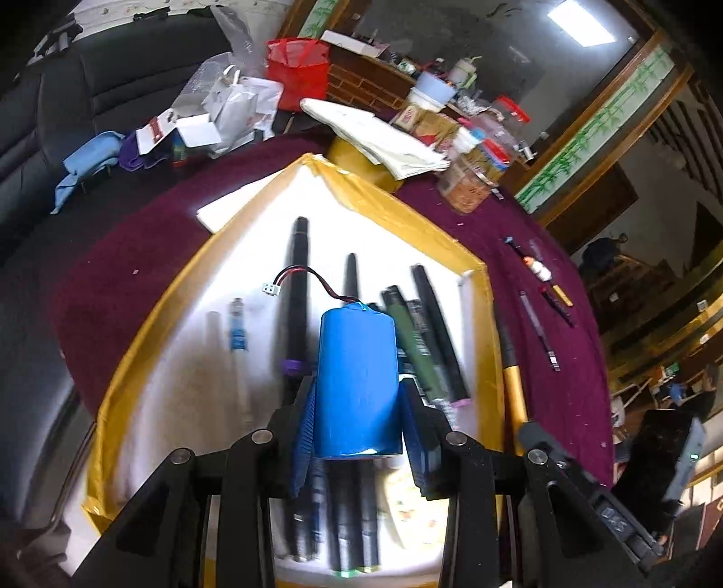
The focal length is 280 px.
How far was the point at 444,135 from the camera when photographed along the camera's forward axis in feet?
1.278

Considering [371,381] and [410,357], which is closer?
[371,381]

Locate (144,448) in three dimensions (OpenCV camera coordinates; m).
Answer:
(-0.112, 0.072, 0.101)

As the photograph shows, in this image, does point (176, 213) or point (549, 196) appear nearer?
point (176, 213)

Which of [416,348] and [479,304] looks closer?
[416,348]

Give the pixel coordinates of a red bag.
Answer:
[296, 68]

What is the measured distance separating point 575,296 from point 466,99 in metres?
0.967

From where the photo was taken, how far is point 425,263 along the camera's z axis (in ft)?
0.971

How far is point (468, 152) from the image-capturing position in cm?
38.4

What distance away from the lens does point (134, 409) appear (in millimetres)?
102

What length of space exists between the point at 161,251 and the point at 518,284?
1.627 ft

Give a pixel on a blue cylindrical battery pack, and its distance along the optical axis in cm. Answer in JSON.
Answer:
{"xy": [357, 376], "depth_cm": 11.0}

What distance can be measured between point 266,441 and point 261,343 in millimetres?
100

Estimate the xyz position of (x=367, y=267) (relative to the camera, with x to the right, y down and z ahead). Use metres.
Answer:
(0.009, -0.040, 0.248)

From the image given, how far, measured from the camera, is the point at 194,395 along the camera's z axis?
13.0 centimetres

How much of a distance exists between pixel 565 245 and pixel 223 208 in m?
5.249

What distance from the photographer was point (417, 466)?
3.03 inches

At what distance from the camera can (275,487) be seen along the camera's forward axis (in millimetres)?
62

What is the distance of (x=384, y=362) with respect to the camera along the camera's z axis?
116 mm

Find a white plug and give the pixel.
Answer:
(270, 287)
